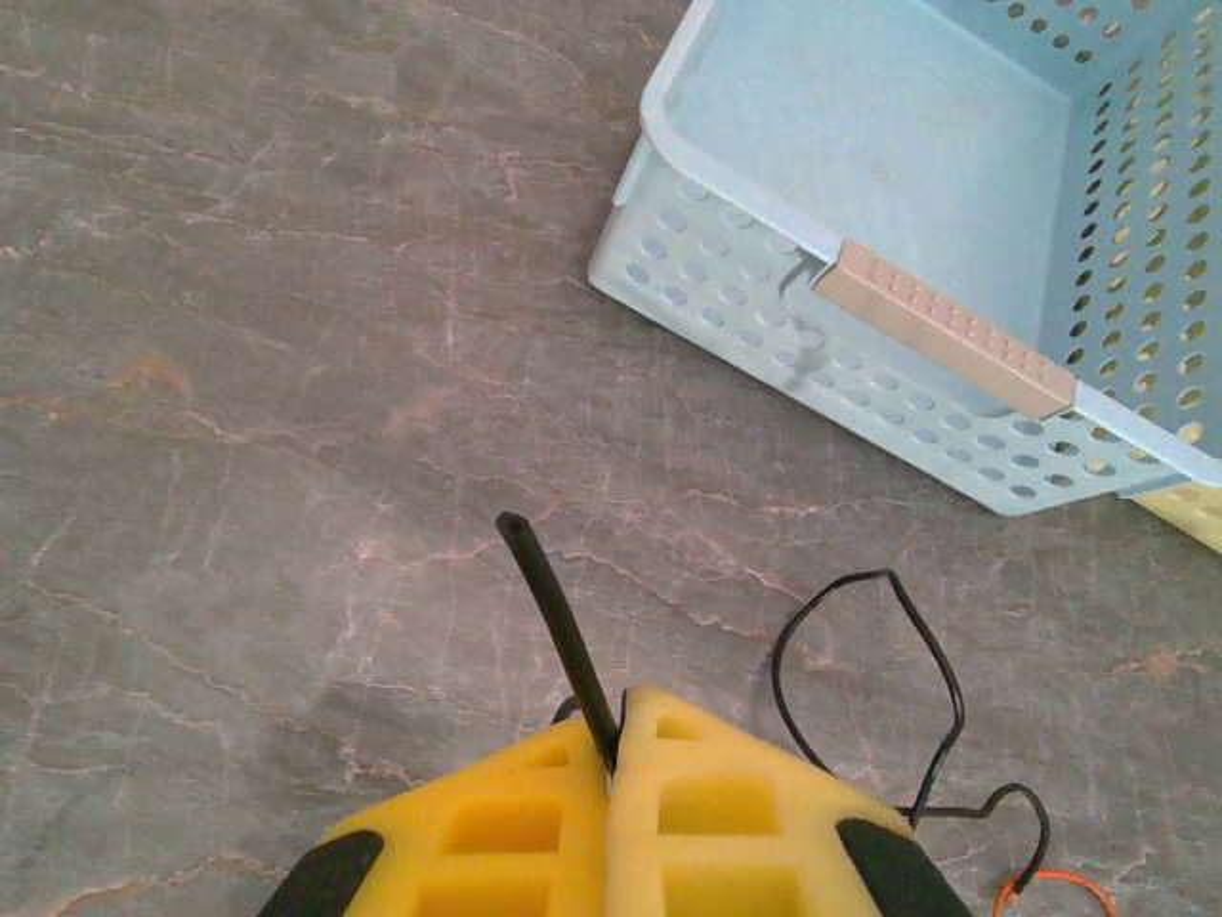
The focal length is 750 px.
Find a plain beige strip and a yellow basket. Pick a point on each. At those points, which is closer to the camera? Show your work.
Plain beige strip: at (863, 281), depth: about 19.8 cm
Yellow basket: at (1190, 507), depth: about 30.7 cm
Compare the depths: 19.8 < 30.7
Closer to the camera: plain beige strip
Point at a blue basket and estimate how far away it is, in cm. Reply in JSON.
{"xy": [930, 214], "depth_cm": 33.8}
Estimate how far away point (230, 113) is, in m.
0.250
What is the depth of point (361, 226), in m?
0.251
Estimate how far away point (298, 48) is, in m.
0.267
